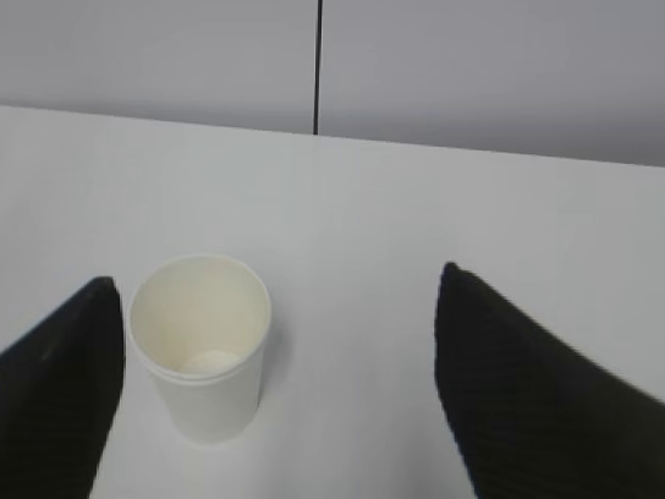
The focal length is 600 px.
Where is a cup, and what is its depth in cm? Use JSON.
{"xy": [199, 343], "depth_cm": 37.2}
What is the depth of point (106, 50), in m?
0.542
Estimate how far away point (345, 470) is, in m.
0.335
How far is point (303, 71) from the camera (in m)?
0.524
